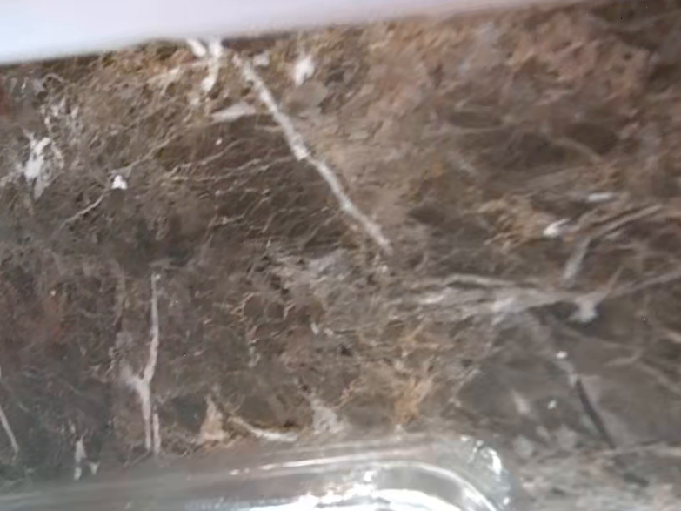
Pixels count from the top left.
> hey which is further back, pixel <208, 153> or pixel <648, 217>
pixel <208, 153>
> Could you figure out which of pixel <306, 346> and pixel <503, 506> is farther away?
pixel <306, 346>
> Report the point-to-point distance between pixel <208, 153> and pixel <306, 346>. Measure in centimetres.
7.7 cm
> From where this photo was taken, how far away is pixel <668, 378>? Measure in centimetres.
14.4 cm
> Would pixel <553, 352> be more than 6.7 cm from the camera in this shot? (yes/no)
yes
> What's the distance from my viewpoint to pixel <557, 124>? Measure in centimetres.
15.3 cm
